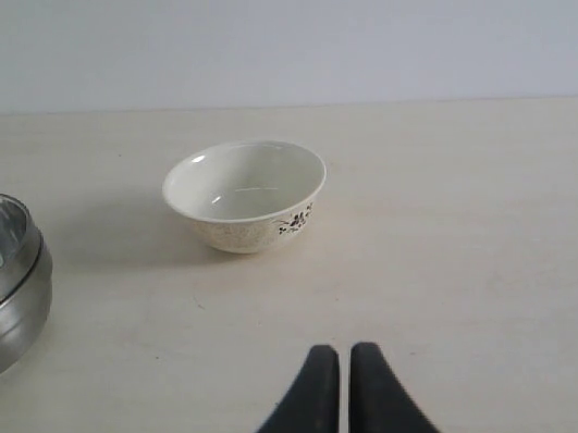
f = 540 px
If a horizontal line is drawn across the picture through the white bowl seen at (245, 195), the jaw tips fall below it.
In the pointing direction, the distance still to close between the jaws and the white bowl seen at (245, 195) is 35.5 cm.
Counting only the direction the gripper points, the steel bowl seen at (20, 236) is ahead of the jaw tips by 20.2 cm.
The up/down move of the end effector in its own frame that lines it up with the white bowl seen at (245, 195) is 5.6 cm down.
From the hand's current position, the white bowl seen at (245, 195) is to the left.
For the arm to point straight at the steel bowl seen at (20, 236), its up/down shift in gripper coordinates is 3.9 cm down.
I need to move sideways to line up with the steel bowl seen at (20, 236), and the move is 19.1 cm to the left.
